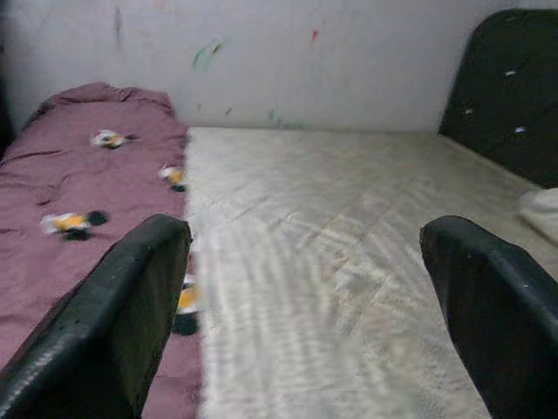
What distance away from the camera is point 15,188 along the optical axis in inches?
33.41

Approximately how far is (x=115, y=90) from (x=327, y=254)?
1006 millimetres

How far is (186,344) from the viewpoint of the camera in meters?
0.53

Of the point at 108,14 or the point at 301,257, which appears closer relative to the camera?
the point at 301,257

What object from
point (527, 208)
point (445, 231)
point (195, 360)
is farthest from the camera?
point (527, 208)

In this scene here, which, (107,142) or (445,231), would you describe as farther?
(107,142)

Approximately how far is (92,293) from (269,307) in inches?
23.64

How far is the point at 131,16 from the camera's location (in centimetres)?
122.9

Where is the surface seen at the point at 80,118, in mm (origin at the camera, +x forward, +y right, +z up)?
(1143, -642, 281)

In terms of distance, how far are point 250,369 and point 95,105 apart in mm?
1073

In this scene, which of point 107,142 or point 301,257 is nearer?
point 301,257

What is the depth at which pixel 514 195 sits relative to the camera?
1.20 m

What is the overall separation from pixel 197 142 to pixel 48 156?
1.534 feet

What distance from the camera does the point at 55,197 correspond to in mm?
832

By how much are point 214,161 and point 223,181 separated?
140 millimetres

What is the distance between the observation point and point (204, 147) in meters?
1.25

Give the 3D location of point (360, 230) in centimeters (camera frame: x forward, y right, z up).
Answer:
(89.4, 20.3, -6.2)

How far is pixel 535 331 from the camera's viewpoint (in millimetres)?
61

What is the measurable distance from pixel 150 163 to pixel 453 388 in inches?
34.65

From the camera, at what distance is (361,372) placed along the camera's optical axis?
540 mm

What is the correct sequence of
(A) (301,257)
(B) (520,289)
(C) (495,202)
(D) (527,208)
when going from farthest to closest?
(C) (495,202), (D) (527,208), (A) (301,257), (B) (520,289)

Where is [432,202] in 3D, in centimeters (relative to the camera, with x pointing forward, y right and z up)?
(107.4, 46.0, 0.8)

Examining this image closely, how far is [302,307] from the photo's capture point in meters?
0.65
